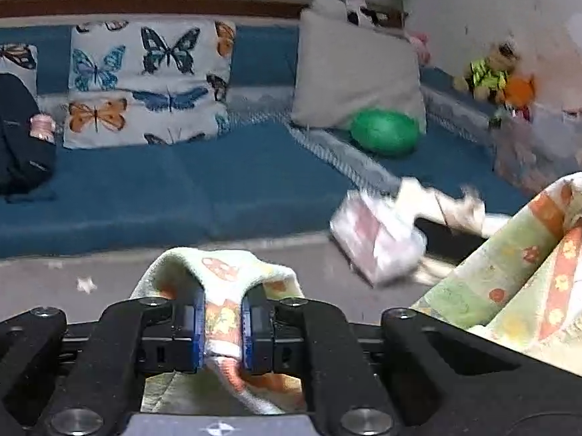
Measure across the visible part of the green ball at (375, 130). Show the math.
Actual size ≈ 24.4 cm
Edge pixels: (349, 123), (418, 142)
Apparent size = √((418 − 349)² + (142 − 123)²) = 72 px
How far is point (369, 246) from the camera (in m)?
0.599
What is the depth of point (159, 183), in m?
1.294
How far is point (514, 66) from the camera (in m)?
1.741
